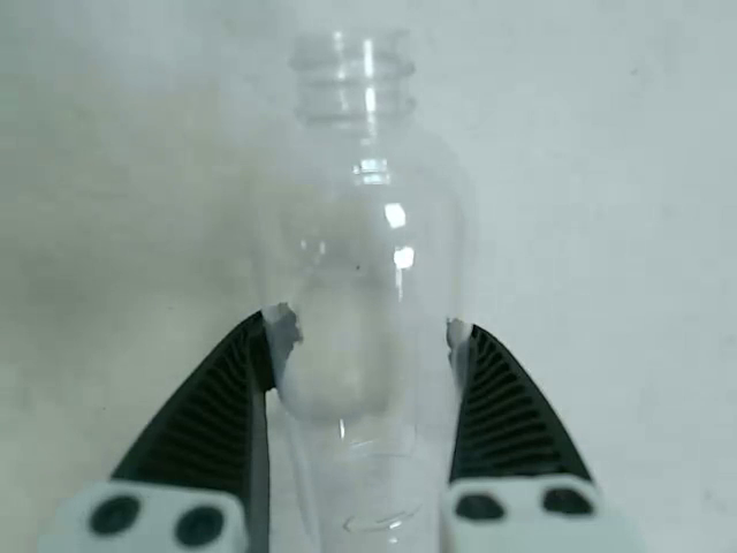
I want the depth gap: how far behind the surface at <499, 379> is the surface at <572, 218> in inches? 1.7 inches
Which is nearer in depth, the surface at <147, 81> or the surface at <20, 440>? the surface at <147, 81>
Say the depth of the surface at <29, 237>. [inches] 5.0 inches
Based on this photo, what's the distance between the surface at <29, 237> and the surface at <572, 218> in inches? 5.6 inches
